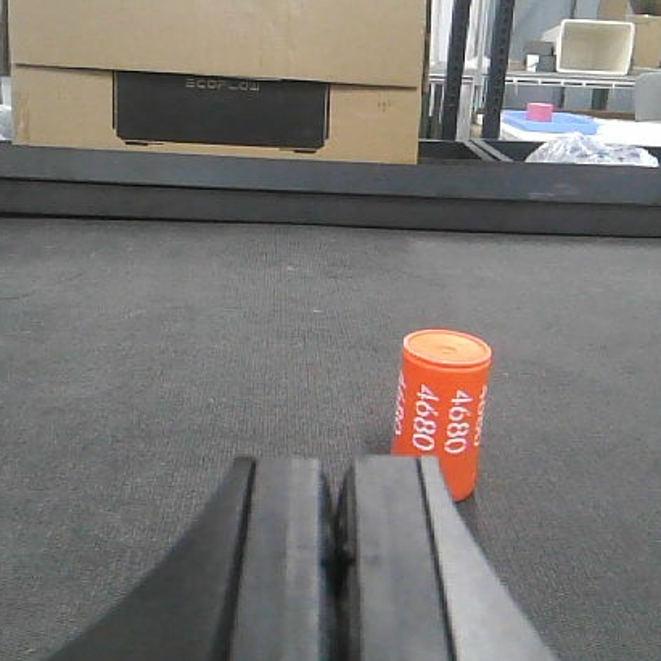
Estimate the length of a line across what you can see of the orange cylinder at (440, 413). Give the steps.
Real span ~ 4.3 cm
Edge pixels: (396, 408), (483, 419)
Span in the image = sqrt((483 - 396)**2 + (419 - 408)**2) = 88 px
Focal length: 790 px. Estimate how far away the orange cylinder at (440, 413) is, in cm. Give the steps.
Depth = focal length * real span / span in the image = 790 * 4.3 / 88 = 38.6 cm
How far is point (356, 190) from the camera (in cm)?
89.1
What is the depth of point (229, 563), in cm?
8.2
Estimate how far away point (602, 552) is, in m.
0.369
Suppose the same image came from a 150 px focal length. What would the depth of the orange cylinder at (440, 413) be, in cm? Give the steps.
Depth = focal length * real span / span in the image = 150 * 4.3 / 88 = 7.3 cm
